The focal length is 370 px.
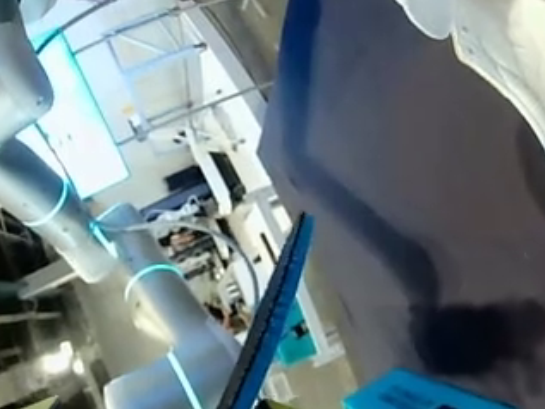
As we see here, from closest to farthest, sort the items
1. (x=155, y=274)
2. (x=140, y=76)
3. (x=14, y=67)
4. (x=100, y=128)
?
(x=14, y=67) < (x=155, y=274) < (x=100, y=128) < (x=140, y=76)

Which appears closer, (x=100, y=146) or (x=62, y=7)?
(x=100, y=146)

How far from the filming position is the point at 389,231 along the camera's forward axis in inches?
22.26

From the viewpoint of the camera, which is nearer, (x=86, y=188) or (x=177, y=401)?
(x=177, y=401)

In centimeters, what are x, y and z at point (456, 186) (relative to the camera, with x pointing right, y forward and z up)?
(21.6, 38.5, 2.9)

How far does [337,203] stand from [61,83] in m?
1.686

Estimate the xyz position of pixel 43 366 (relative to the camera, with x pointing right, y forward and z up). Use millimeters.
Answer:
(-3847, 4888, -2782)

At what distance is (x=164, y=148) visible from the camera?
164.15 inches

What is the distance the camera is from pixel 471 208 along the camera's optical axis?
1.219 ft

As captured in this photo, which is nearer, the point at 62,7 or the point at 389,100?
the point at 389,100

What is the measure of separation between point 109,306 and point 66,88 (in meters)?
5.339

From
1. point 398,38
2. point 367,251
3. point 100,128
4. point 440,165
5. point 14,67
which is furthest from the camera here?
point 100,128

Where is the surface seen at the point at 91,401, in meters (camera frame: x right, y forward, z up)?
(-3.227, 5.440, -3.680)

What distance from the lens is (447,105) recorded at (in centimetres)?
34.9

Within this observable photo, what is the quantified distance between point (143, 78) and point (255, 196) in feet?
8.150

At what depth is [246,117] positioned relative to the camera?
3.001 meters

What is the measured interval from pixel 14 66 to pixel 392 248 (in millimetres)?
581

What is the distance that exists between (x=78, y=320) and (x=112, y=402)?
6704 millimetres

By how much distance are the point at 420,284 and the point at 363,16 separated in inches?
14.84

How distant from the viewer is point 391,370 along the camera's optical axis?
0.679 meters

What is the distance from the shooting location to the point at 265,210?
5.171 ft

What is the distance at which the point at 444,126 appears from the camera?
1.204 ft

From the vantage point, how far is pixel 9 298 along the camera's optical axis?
4634 mm
